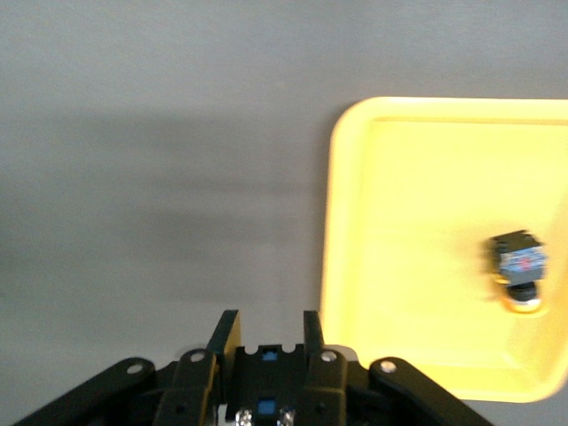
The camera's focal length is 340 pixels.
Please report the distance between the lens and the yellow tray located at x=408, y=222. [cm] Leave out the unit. 32.7
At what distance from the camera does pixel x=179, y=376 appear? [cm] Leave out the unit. 10.5
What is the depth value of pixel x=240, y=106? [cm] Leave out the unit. 29.3
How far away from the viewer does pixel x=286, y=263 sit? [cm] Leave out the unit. 36.0
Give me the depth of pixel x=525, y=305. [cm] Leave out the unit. 32.3
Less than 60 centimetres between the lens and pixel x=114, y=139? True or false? true
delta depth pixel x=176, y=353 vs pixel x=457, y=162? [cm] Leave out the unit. 13.2
